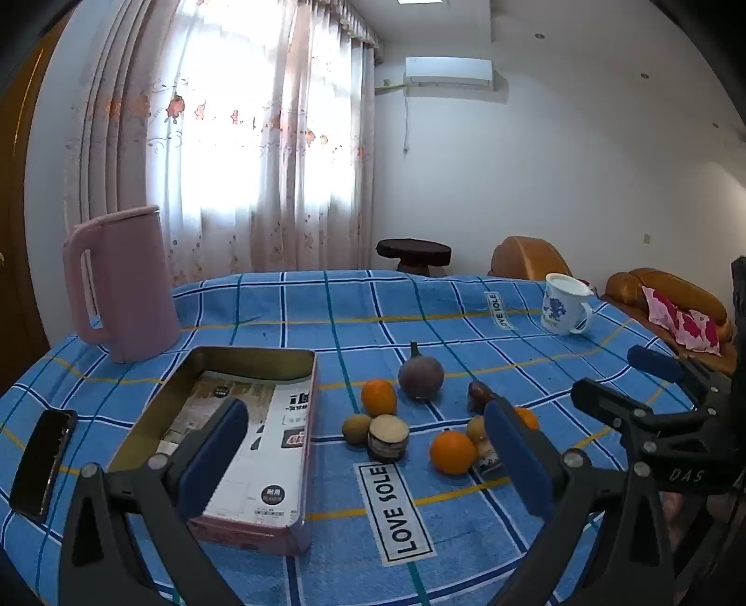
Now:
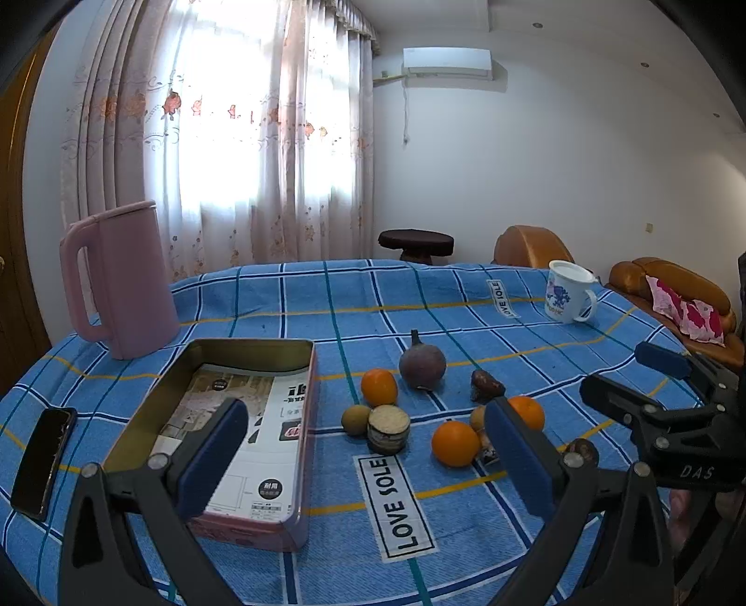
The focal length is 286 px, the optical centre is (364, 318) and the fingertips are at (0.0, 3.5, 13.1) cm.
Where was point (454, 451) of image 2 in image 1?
[451, 460]
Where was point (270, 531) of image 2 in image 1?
[274, 536]
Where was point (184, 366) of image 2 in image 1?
[186, 372]
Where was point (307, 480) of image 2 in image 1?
[310, 487]
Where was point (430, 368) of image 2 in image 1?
[429, 379]
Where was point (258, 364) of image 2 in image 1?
[259, 372]
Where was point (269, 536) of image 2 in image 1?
[273, 541]
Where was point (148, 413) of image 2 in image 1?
[151, 419]
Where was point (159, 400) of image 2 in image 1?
[161, 406]
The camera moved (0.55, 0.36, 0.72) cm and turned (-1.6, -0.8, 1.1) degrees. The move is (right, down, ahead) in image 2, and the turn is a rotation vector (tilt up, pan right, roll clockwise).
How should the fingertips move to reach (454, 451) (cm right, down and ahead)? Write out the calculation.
In image 1: (451, 460)
Lens distortion: too large to triangulate
Depth ~ 19.3 cm
Right of the camera ~ 6.8 cm
Down from the camera ~ 10.1 cm
Offset = (right, down, depth) - fingertips = (6.8, 10.1, 19.3) - (0.0, 3.5, 13.1) = (6.8, 6.6, 6.2) cm
Would the fingertips close on that exact spot? no
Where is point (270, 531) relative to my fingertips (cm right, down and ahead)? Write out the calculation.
In image 1: (274, 536)
Lens distortion: too large to triangulate
Depth ~ 11.8 cm
Right of the camera ~ -5.2 cm
Down from the camera ~ 11.7 cm
Offset = (right, down, depth) - fingertips = (-5.2, 11.7, 11.8) - (0.0, 3.5, 13.1) = (-5.2, 8.2, -1.3) cm
Would the fingertips close on that exact spot? no
